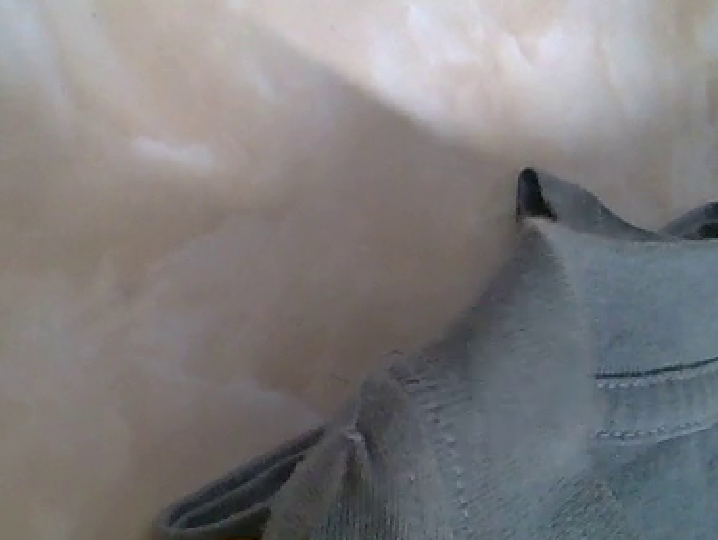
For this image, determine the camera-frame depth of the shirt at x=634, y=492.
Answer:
The shirt at x=634, y=492 has a depth from the camera of 0.138 m.
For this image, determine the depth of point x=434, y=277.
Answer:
Point x=434, y=277 has a depth from the camera of 0.147 m.
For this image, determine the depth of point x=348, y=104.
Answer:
Point x=348, y=104 has a depth from the camera of 0.137 m.
